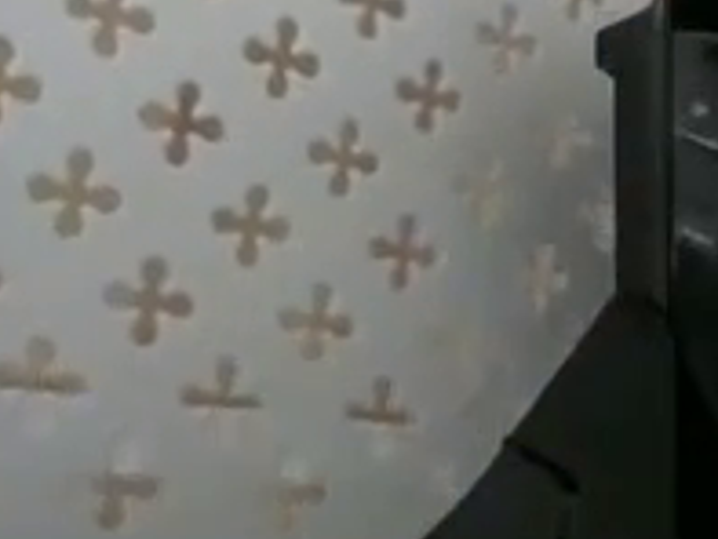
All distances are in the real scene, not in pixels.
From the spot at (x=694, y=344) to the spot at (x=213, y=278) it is 0.044 metres.
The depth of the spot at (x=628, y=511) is 0.068 metres.
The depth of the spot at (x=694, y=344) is 0.093 metres.
